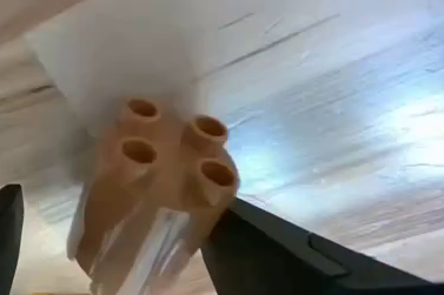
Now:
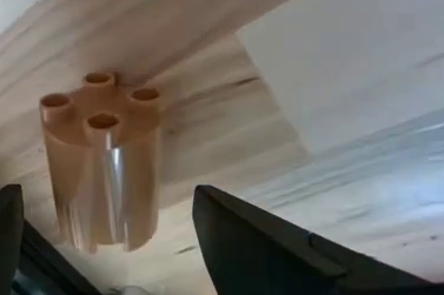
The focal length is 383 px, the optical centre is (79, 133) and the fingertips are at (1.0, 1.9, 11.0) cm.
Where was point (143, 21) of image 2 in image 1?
out of view
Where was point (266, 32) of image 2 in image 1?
[59, 37]
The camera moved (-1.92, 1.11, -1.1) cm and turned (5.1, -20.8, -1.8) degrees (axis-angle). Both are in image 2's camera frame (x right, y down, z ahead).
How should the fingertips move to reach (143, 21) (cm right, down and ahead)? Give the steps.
Same point in image 1: out of view, so can't triangulate
Depth by eye ≈ 9.6 cm
Right of the camera = (x − centre x) × depth ÷ focal length = (143 − 79) × 9.6 ÷ 383 = 1.6 cm
Down from the camera = (y − centre y) × depth ÷ focal length = (21 − 133) × 9.6 ÷ 383 = -2.8 cm
From the fingertips = (right, down, depth) − fingertips = (1.6, -2.8, 9.6) − (1.0, 1.9, 11.0) = (0.6, -4.7, -1.4) cm
Would the fingertips close on that exact spot? no
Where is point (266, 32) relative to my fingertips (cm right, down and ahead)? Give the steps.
Same point in image 1: (59, 37)
Lens distortion: small
With the camera's turn undone = (59, 37) rotated by (-5.1, 20.8, 1.8) degrees = (204, 71)
Disparity in x = 204 − 266 = -62 px
Pixels from centre = 204 − 79 = 125 px
Depth = (focal length × move right − pixels from centre × move ahead) ÷ disparity = (383 × (-1.92) − 125 × (-1.1)) ÷ (-62) = (-735.36 − (-137.5)) ÷ (-62) = -597.86 ÷ (-62) = 9.6 cm
Right of the camera = (x − centre x) × depth ÷ focal length = (266 − 79) × 9.6 ÷ 383 = 4.7 cm
Down from the camera = (y − centre y) × depth ÷ focal length = (32 − 133) × 9.6 ÷ 383 = -2.5 cm
From the fingertips = (right, down, depth) − fingertips = (4.7, -2.5, 9.6) − (1.0, 1.9, 11.0) = (3.7, -4.4, -1.4) cm
Would the fingertips close on that exact spot? no
